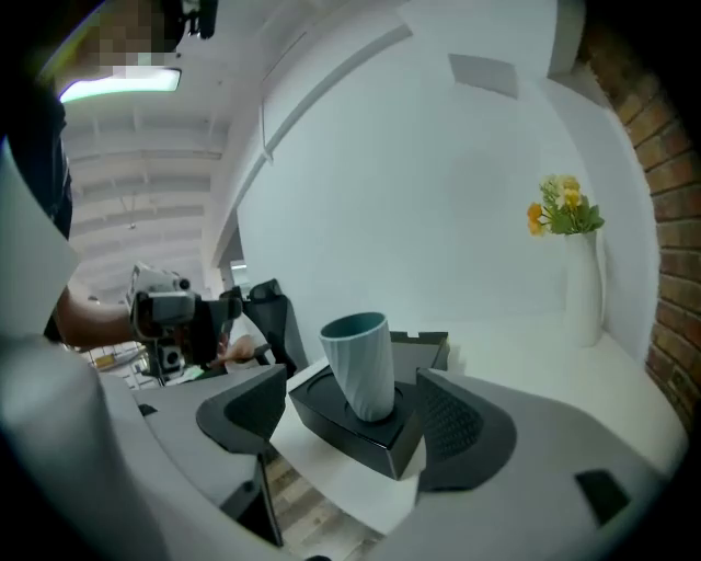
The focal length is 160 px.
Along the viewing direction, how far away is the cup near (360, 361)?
Approximately 5.7 inches.
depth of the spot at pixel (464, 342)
Approximately 16.4 inches.
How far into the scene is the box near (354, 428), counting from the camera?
Approximately 6.1 inches.
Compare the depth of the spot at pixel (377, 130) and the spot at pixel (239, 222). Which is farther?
The spot at pixel (239, 222).
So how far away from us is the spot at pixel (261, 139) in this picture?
Approximately 39.5 inches.
